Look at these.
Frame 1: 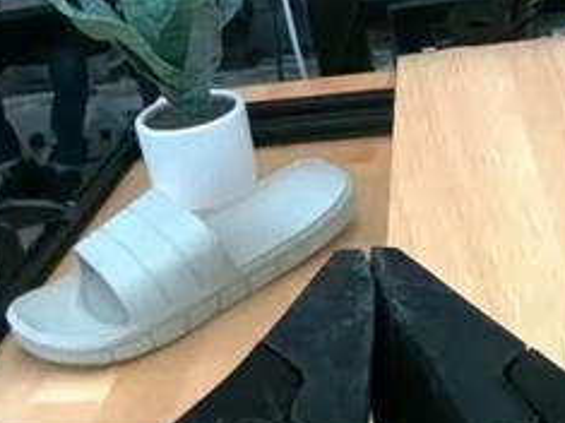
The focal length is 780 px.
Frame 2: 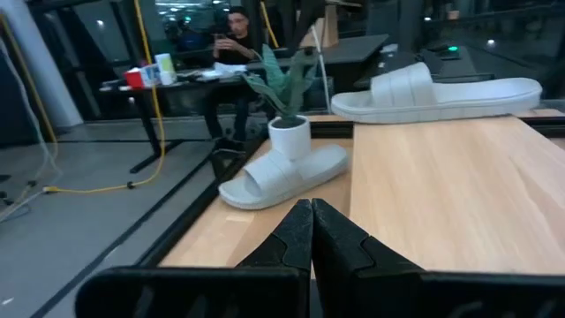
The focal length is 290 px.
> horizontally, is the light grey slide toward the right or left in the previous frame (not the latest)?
left
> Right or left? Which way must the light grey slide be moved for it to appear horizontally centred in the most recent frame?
left
